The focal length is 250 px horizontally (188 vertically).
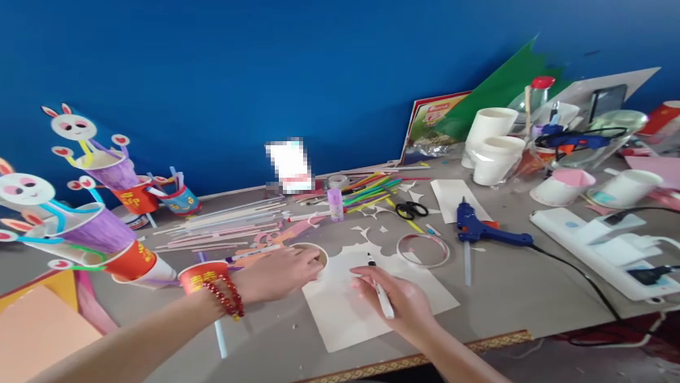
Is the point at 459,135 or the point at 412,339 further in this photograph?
the point at 459,135

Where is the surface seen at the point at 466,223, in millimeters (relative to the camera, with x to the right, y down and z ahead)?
(223, 76, 477)

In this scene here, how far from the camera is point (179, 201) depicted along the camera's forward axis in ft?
1.627

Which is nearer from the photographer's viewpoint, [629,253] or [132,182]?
[629,253]

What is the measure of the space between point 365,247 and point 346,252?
0.037 meters

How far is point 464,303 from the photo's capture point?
388 millimetres

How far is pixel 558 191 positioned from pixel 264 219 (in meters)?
0.572

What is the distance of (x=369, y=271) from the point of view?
35.4 centimetres

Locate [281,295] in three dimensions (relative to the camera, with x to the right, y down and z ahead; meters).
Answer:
(-0.075, 0.174, 0.307)

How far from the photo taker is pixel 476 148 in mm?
552

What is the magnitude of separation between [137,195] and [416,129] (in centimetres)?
59.2

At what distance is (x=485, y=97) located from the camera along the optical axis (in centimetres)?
55.2

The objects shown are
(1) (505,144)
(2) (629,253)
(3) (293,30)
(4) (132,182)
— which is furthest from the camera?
(3) (293,30)

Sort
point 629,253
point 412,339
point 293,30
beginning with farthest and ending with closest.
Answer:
point 293,30, point 629,253, point 412,339

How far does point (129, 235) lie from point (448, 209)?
557mm

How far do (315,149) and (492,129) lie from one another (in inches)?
14.60

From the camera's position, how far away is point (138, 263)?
348mm

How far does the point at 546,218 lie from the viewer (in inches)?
19.29

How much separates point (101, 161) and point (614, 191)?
36.14 inches

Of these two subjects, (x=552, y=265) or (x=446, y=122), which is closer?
(x=552, y=265)

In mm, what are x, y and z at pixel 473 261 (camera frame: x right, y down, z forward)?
(216, 152, 435)

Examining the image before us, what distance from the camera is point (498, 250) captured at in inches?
17.56

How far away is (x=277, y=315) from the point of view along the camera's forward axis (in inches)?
14.56
